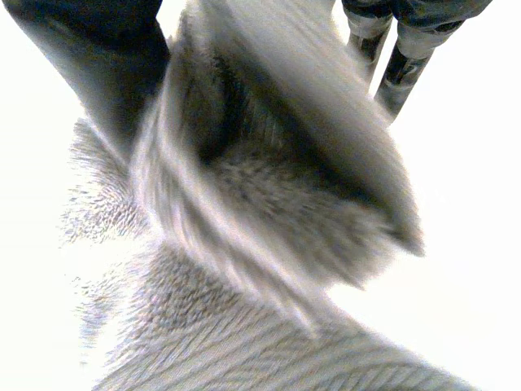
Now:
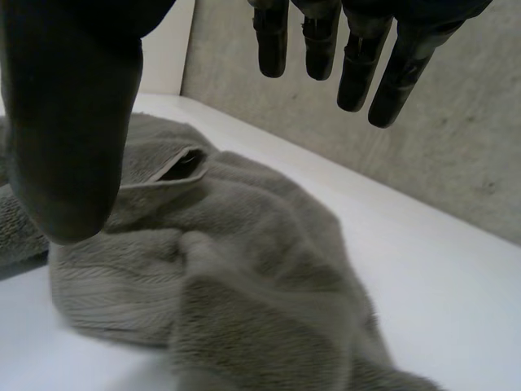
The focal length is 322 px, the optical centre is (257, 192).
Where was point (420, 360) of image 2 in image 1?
out of view
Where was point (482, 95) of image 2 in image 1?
out of view
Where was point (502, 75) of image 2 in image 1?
out of view
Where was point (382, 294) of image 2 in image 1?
out of view
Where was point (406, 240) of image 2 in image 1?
out of view
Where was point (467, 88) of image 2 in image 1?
out of view
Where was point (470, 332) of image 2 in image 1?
out of view
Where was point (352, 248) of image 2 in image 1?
out of view
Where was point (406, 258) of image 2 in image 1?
out of view
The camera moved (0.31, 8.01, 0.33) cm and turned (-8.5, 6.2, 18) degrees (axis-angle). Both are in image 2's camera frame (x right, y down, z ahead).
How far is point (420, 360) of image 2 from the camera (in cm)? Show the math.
Match in image 1: out of view, so can't triangulate
Depth by eye: about 26.7 cm
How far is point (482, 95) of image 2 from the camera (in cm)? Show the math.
Match in image 1: out of view, so can't triangulate
Depth by eye: about 53.0 cm
